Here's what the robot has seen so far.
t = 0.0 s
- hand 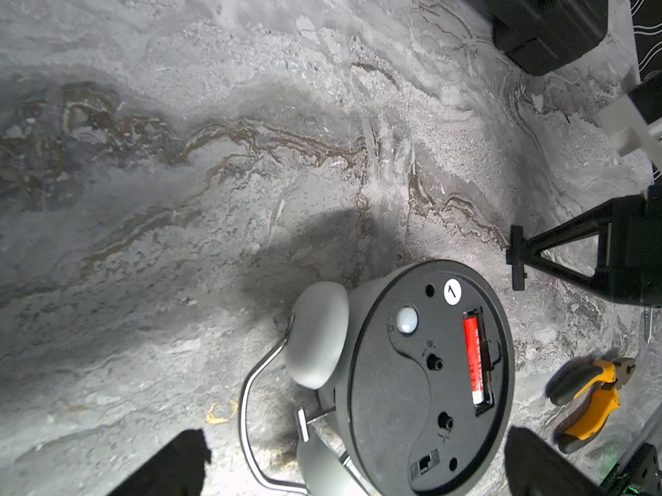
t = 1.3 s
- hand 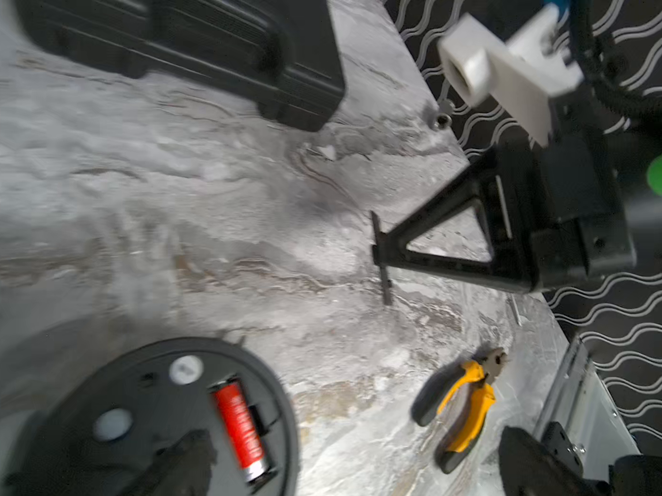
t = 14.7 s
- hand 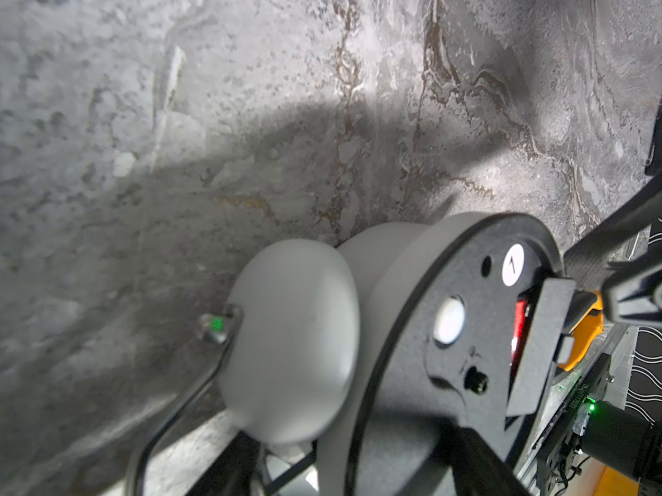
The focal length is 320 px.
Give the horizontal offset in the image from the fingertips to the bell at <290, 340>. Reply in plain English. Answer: Approximately 1.4 cm left.
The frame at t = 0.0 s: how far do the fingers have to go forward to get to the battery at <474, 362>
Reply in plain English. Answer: 7.7 cm.
